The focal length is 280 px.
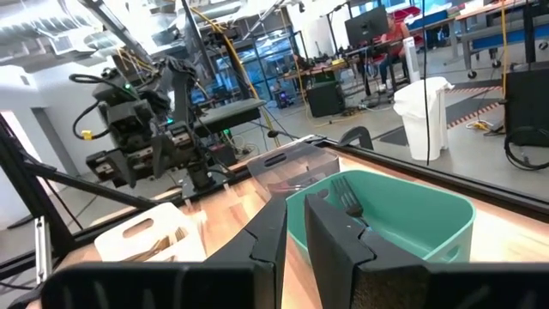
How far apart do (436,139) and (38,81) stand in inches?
229.33

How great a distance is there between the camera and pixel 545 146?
1918 mm

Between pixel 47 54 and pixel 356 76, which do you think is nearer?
pixel 47 54

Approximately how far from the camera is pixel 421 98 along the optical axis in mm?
2192

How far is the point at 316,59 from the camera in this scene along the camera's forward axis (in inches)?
193.84

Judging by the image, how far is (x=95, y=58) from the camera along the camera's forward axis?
186.99 inches

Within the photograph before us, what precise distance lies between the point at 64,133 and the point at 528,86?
612.5 centimetres

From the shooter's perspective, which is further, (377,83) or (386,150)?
(377,83)

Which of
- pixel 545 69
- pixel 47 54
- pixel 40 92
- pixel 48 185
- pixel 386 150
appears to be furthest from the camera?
pixel 40 92

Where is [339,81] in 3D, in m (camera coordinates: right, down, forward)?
(1.164, -1.289, 4.819)

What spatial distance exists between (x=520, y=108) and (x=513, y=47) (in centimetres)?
215.6

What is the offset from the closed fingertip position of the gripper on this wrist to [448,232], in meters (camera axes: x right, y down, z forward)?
(0.177, 0.062, 0.185)

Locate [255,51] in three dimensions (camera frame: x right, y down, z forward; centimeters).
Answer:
(-30.5, -188.6, 502.2)

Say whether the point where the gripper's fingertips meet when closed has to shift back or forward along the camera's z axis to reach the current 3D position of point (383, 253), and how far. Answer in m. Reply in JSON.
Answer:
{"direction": "back", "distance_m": 0.047}

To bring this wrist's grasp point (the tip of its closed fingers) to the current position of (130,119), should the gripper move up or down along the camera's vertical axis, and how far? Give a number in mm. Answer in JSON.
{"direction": "up", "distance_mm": 80}

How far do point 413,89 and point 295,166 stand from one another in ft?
6.78

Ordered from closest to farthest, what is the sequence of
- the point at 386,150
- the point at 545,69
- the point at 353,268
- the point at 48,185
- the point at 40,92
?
the point at 353,268 → the point at 48,185 → the point at 545,69 → the point at 386,150 → the point at 40,92

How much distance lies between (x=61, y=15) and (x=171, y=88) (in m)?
3.87

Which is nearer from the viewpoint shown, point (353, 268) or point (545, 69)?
point (353, 268)

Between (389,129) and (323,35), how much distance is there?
227.9cm

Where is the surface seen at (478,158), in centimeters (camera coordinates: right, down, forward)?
(165.1, 1.5, 220.8)

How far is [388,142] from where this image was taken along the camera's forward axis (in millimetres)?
3133

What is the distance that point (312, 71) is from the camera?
4862 mm

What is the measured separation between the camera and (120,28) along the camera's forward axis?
366.5 cm

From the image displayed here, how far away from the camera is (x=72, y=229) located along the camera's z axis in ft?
2.63

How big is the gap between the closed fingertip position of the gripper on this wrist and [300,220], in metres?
0.30

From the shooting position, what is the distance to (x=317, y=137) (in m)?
0.87
